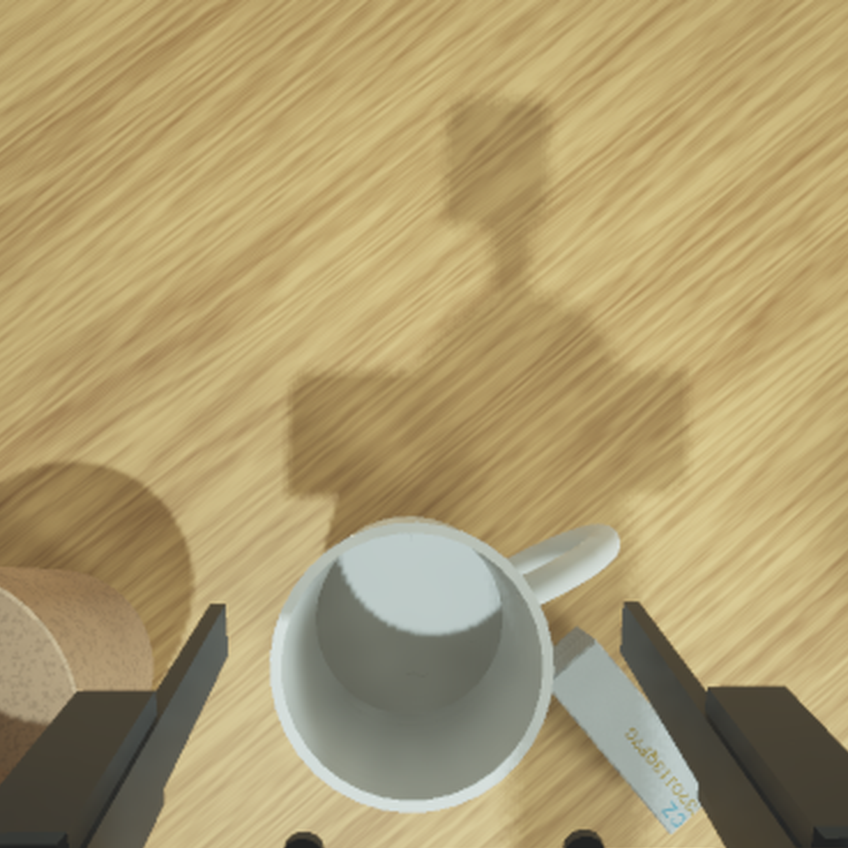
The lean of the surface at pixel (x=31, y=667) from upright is 90°.
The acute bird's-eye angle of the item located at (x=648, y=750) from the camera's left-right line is 50°.
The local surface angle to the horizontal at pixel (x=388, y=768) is 90°.
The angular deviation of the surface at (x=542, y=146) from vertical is 90°.
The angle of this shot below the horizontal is 83°.
